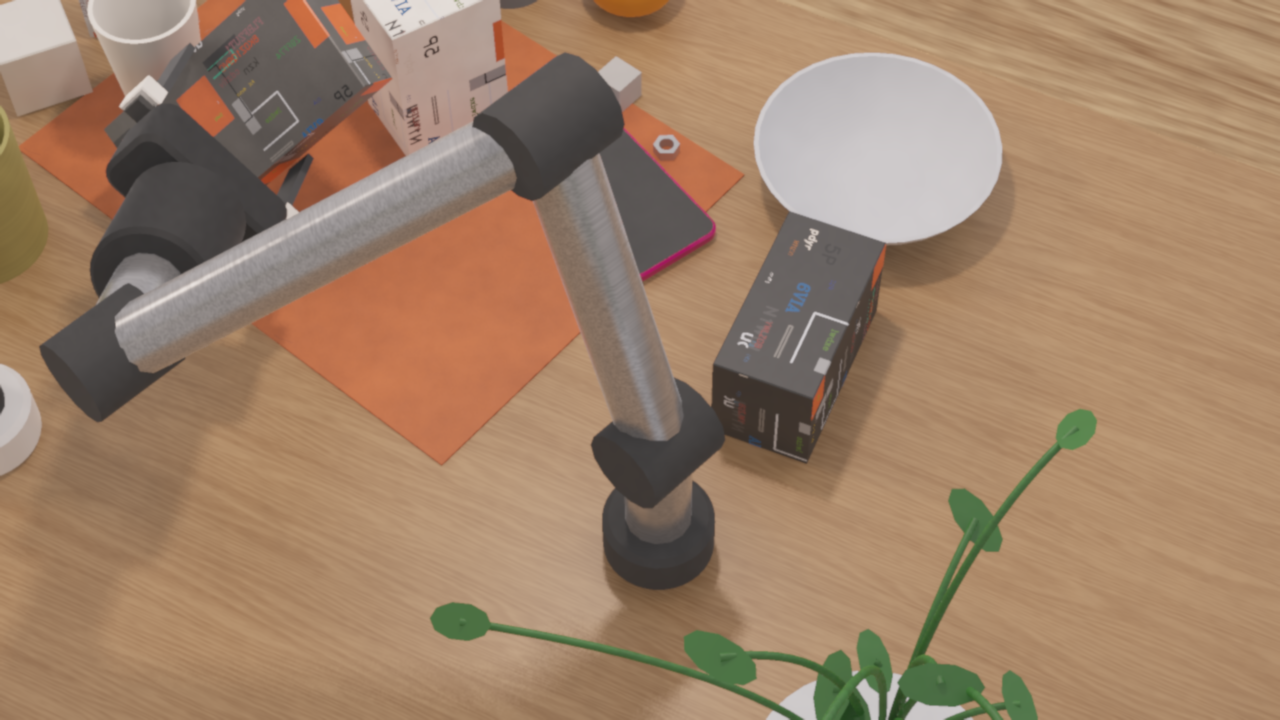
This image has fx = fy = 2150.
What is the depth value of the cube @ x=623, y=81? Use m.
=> 1.50 metres
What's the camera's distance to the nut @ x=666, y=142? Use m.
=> 1.49 metres
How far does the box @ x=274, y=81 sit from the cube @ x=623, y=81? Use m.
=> 0.26 metres
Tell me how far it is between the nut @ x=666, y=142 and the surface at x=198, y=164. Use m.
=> 0.36 metres
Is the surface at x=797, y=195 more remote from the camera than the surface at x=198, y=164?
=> Yes
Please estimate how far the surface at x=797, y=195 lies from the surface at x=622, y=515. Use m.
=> 0.29 metres
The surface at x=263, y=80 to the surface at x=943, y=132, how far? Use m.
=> 0.47 metres
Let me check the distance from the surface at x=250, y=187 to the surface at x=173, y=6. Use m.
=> 0.24 metres
